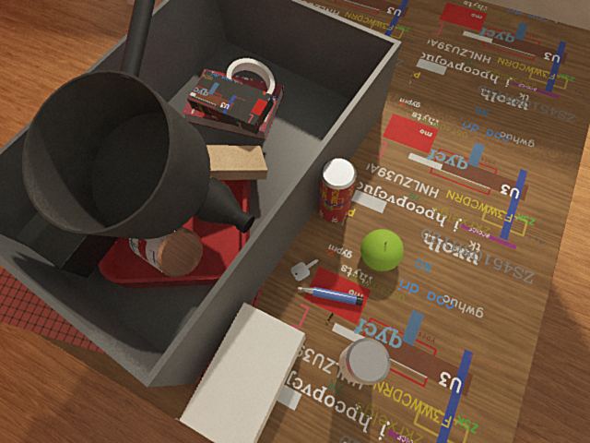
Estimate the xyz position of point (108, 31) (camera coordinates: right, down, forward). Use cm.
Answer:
(-91.9, -93.2, 180.2)

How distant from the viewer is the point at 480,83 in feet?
2.483

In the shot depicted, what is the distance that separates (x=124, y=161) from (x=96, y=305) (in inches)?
9.04

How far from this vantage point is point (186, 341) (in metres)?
0.436

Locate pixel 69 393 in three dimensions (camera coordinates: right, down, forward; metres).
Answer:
(-0.721, 0.550, 1.171)

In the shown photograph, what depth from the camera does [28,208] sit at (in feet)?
2.016

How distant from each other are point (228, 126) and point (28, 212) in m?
0.377

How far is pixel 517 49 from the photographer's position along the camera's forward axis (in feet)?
2.585

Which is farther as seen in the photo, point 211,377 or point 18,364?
point 18,364

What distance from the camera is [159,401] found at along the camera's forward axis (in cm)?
55.2

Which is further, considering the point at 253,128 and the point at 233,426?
the point at 253,128

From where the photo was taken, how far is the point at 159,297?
60.9 cm

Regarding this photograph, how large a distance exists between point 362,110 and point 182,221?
0.330 m

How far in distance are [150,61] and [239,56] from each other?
0.207 meters

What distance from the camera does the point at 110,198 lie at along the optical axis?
547mm

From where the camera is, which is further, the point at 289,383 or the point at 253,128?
the point at 253,128

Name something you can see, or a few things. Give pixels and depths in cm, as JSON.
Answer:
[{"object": "box", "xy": [243, 378], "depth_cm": 48.8}, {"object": "marker", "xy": [334, 295], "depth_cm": 58.7}, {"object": "can", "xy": [365, 362], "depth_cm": 43.6}]

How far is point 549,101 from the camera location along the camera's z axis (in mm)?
732
